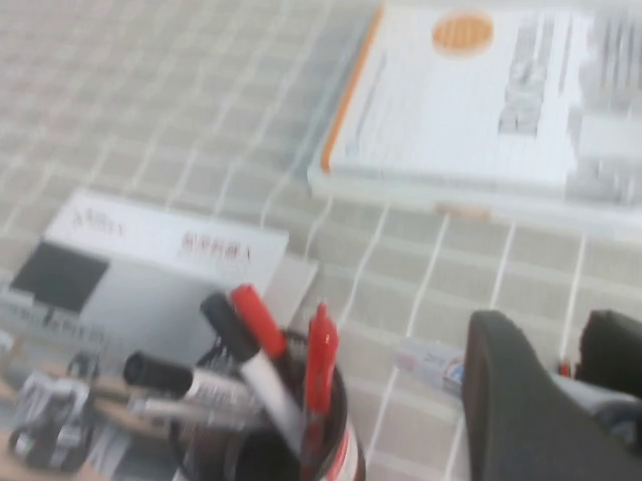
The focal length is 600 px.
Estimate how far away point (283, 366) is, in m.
0.322
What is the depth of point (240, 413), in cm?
32.5
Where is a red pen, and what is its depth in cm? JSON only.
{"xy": [322, 331], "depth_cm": 29.2}
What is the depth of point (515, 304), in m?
0.415
